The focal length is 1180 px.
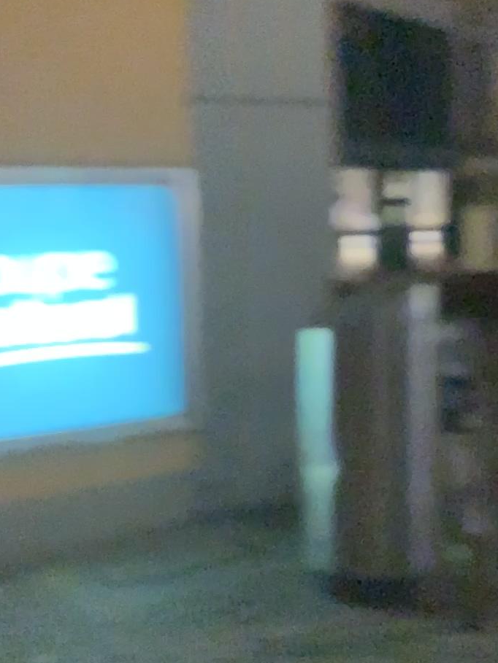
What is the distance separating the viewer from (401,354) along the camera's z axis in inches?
181

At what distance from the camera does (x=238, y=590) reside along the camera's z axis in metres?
4.78

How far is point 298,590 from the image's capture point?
4.77m

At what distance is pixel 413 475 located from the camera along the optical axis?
4.70 m

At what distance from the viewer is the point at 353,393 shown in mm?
4573
